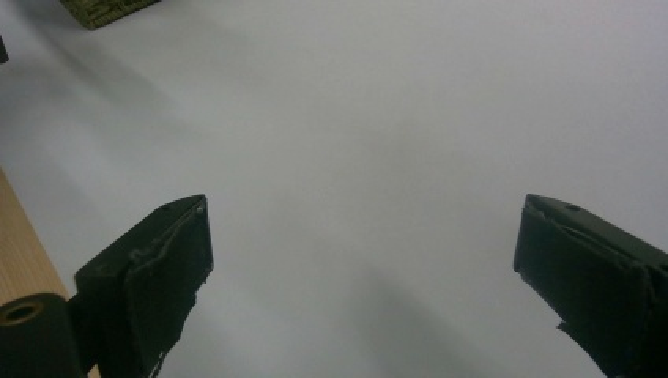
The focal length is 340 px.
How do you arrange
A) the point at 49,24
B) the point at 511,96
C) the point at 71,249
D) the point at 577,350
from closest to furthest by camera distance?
the point at 577,350 → the point at 71,249 → the point at 511,96 → the point at 49,24

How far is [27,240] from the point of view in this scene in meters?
0.179

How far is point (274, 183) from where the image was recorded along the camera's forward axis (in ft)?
0.616

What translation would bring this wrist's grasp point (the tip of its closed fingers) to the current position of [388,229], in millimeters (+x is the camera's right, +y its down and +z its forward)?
(18, 13, 56)

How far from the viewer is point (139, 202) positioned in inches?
7.33

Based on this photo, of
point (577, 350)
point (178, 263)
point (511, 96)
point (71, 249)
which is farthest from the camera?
point (511, 96)

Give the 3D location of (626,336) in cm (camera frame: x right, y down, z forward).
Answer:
(5.4, 2.7, 6.2)

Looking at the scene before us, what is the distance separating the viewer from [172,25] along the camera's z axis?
0.282 m

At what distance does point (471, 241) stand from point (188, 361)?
135 mm

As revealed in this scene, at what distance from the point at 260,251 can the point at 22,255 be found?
125 millimetres

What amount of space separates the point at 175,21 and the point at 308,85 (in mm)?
146

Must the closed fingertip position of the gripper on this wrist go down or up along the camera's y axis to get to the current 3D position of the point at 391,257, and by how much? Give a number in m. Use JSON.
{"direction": "down", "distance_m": 0.026}

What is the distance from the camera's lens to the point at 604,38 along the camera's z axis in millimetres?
241

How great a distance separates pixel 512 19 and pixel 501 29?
0.017 meters

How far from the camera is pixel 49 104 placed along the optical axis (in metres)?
0.235

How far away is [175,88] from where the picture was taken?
237 mm

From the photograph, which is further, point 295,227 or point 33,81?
point 33,81

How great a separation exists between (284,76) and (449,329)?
0.611 ft

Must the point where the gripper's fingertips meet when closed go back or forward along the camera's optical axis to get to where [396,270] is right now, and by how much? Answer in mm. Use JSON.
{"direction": "forward", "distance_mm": 44}

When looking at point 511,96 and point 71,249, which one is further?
point 511,96

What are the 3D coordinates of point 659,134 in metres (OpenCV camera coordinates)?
(0.182, -0.030, 0.190)

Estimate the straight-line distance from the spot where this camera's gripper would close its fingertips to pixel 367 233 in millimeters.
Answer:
58

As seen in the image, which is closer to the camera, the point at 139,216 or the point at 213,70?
the point at 139,216

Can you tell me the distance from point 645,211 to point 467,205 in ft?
0.275

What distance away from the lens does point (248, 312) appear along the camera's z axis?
0.150 meters

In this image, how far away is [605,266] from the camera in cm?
6.5

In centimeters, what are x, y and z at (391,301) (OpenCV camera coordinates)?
(2.5, 4.9, 14.9)
